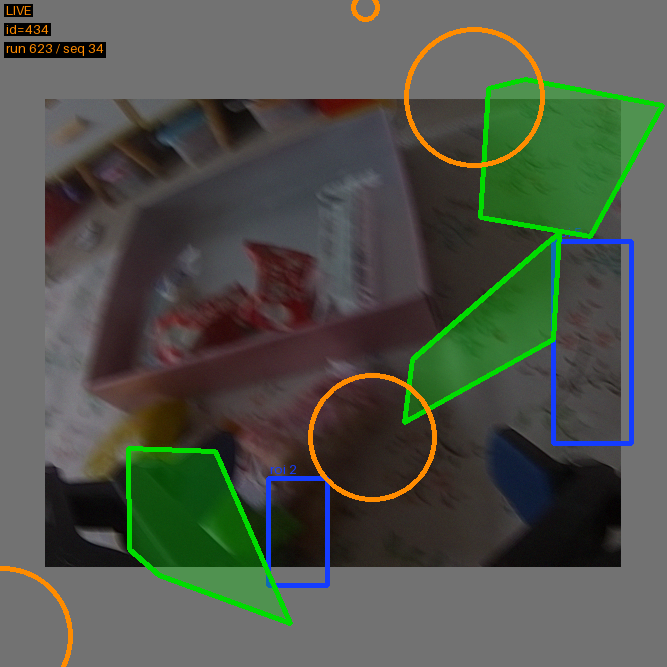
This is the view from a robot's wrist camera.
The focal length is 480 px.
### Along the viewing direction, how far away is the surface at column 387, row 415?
26.4 cm

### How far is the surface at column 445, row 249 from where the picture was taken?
30.6 cm

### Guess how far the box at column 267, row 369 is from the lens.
29.6 cm

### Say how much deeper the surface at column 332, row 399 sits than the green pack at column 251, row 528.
4.5 cm

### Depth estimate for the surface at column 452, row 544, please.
21.1 cm

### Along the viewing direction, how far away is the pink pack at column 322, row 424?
23.3 cm

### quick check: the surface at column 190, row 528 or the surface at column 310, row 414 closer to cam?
the surface at column 190, row 528

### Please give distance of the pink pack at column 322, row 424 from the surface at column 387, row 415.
4.7 cm

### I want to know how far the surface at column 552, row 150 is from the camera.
31.3 cm

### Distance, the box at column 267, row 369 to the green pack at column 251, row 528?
11.3 cm

